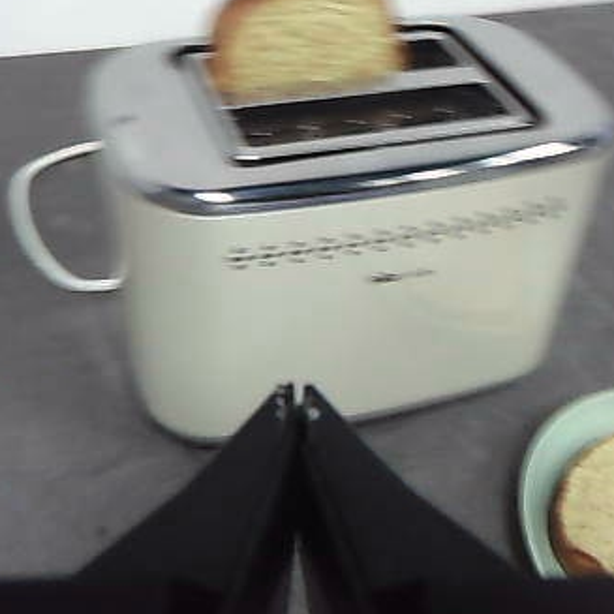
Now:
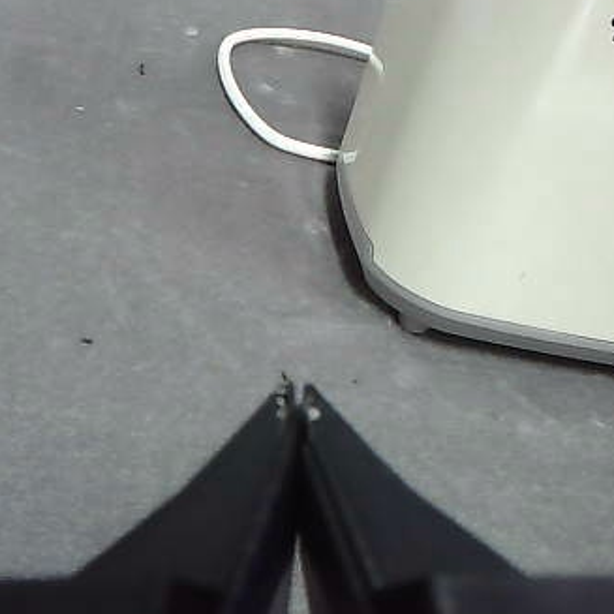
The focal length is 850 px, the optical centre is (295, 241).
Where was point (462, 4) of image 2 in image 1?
[136, 253]
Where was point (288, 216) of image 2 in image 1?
[94, 365]
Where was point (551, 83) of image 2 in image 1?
[210, 301]
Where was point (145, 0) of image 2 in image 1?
out of view
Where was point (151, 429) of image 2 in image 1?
out of view
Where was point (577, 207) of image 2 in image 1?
[268, 358]
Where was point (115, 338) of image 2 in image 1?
out of view
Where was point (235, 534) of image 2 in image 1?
on the gripper
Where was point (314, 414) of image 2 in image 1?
on the gripper
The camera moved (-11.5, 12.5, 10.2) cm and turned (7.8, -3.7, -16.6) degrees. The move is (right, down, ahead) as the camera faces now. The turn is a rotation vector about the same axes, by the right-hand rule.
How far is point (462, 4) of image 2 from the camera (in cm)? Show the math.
In image 1: (136, 253)
Lens distortion: small
With the camera's turn undone = (136, 253) rotated by (-7.8, 3.7, 16.6) degrees = (177, 329)
Disparity in y = 329 - 4 = 325 px
Pixels from centre = 329 - 241 = 88 px
Depth = (focal length * move down - pixels from centre * move ahead) / disparity = (850 * 12.5 - 88 * 10.2) / 325 = (10625 - 897.6) / 325 = 9727.4 / 325 = 29.9 cm
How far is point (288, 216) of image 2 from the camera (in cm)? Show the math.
In image 1: (94, 365)
Lens distortion: small
With the camera's turn undone = (94, 365) rotated by (-7.8, 3.7, 16.6) degrees = (102, 426)
Disparity in y = 426 - 216 = 210 px
Pixels from centre = 426 - 241 = 185 px
Depth = (focal length * move down - pixels from centre * move ahead) / disparity = (850 * 12.5 - 185 * 10.2) / 210 = (10625 - 1887) / 210 = 8738 / 210 = 41.6 cm
